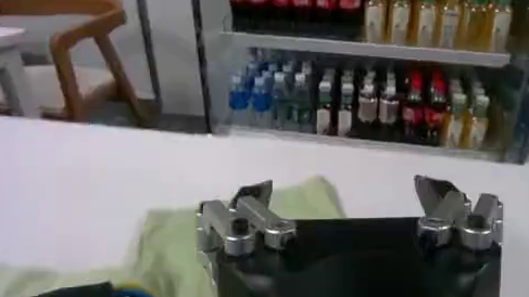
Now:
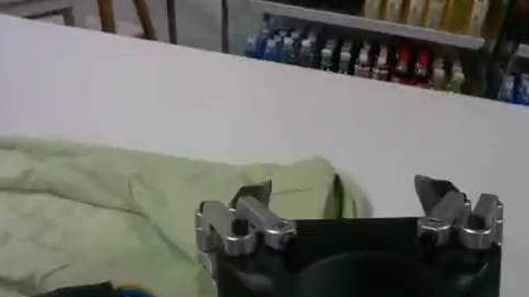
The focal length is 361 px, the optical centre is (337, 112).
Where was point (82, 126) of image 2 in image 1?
out of view
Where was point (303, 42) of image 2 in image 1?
[297, 77]
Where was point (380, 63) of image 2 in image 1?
[389, 93]
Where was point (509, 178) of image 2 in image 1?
out of view
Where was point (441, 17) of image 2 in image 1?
[456, 34]
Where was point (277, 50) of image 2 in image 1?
[267, 88]
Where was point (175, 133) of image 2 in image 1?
out of view
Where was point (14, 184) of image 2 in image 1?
out of view
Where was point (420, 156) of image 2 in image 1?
out of view
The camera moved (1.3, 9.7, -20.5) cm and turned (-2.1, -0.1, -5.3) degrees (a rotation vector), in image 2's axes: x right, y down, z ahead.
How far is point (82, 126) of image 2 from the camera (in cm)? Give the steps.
In image 1: out of view, so can't triangulate
Estimated depth ≈ 40.4 cm
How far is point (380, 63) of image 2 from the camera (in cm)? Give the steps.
In image 1: (389, 93)
Lens distortion: small
With the camera's turn undone = (389, 93) rotated by (2.1, 0.1, 5.3) degrees = (392, 85)
Disparity in y = 85 - 63 = 22 px
Pixels from centre = 85 - 112 = -27 px
Depth = (focal length × move down - pixels from centre × move ahead) / disparity = (361 × 9.7 - (-27) × (-20.5)) / 22 = (3501.7 - 553.5) / 22 = 2948.2 / 22 = 134.0 cm
